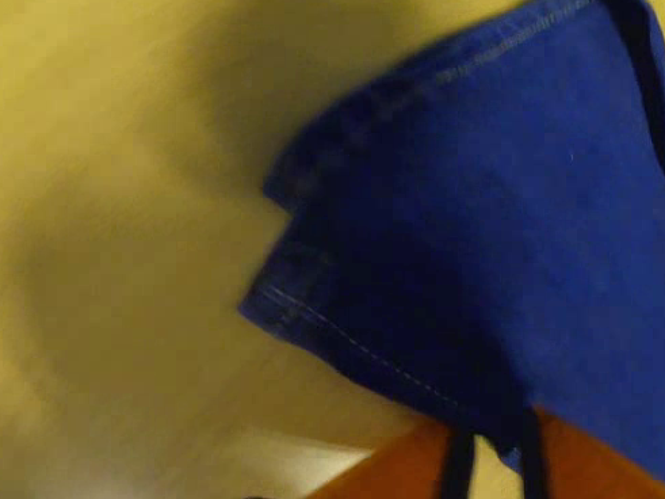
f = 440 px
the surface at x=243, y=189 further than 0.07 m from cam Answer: yep
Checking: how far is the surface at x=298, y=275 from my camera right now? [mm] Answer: 136 mm
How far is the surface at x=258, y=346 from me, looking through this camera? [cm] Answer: 14.0 cm
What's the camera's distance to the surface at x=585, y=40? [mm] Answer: 153 mm
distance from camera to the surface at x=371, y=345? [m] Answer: 0.133 m
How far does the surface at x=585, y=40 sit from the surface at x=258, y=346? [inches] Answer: 7.9 in
